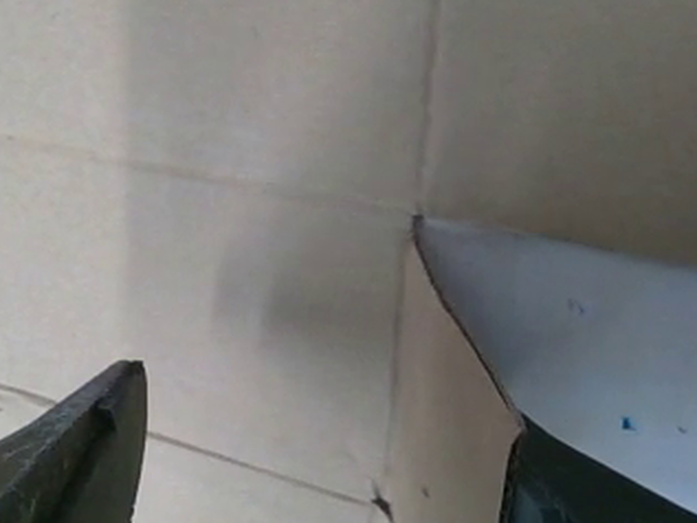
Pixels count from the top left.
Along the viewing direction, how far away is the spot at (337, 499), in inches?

6.8

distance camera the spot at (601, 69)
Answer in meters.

0.125

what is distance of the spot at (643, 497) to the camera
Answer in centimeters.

9.0

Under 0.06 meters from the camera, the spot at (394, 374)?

no

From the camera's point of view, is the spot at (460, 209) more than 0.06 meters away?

yes

